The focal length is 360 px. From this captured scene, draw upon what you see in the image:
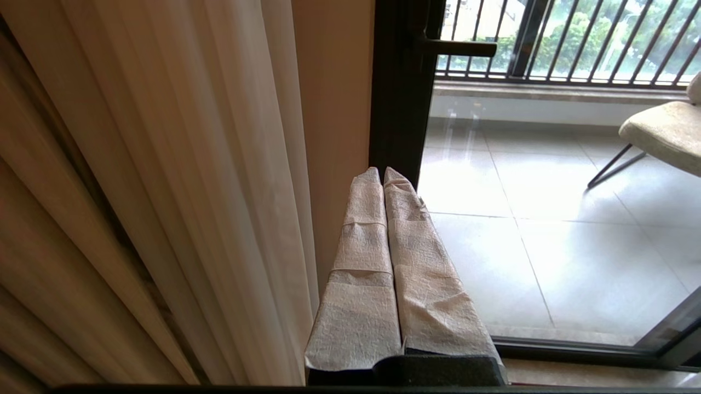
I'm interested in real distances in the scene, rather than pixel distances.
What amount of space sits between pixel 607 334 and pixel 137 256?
148.0 cm

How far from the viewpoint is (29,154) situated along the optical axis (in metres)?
0.401

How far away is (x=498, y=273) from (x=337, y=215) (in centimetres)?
71.3

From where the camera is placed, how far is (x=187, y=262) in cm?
60.8

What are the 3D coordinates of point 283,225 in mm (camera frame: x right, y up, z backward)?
(-106, -26, -547)

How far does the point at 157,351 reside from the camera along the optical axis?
2.400ft

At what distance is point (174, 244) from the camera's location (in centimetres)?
58.1

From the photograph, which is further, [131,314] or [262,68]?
[131,314]

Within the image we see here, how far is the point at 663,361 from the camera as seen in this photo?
1161mm

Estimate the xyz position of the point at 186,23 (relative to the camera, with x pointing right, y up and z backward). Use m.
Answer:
(-0.155, 0.173, -0.329)

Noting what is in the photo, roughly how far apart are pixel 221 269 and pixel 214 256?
0.091ft

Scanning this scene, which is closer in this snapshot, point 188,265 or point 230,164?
point 230,164

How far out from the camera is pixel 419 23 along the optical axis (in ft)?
1.688

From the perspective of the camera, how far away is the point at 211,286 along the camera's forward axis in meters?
0.641

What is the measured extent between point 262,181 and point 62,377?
696 millimetres

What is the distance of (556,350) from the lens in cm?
119.9

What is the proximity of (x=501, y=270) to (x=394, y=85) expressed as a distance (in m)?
0.806

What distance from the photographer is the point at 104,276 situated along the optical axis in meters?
0.549

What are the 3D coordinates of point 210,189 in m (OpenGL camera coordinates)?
(-0.177, 0.024, -0.442)

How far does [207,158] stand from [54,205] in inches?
8.80

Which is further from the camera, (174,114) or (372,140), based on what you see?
(372,140)
